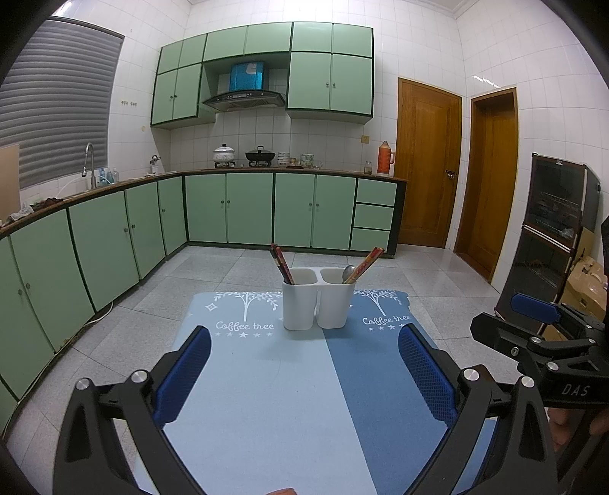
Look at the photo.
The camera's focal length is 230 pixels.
Give me the range from the camera to the spot at [319, 223]. Answer in a sentence.
The spot at [319, 223] is at a depth of 2.13 m.

Tell me which of the white holder seen at [314, 299] and the blue mat seen at [289, 400] sits nearer to the lens. Answer in a sentence.
From the camera's viewpoint, the closer of the white holder seen at [314, 299] and the blue mat seen at [289, 400] is the blue mat.

Can you tell how much farther the camera is from the spot at [327, 307] than from the spot at [199, 431]? Answer in a sentence.
From the camera, the spot at [327, 307] is more distant than the spot at [199, 431] by 0.23 m.

